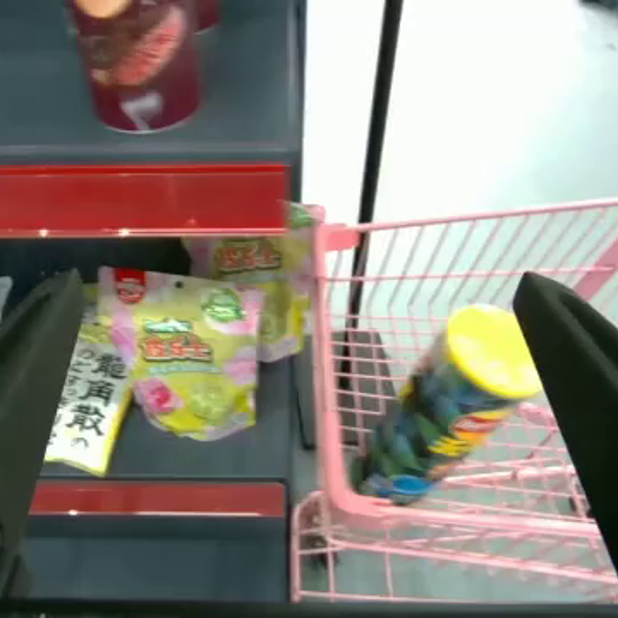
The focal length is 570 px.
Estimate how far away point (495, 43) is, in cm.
237.4
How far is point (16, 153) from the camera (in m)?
0.315
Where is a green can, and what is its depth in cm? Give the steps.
Position in the image: (447, 409)
Endpoints: (411, 374), (474, 447)
Size in the image = sqrt((474 - 411)^2 + (447 - 374)^2) = 96 px
Real size ≈ 6.6 cm
Distance = focal length * real size / size in the image = 570 * 6.6 / 96 = 39.2 cm
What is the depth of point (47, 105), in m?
0.352
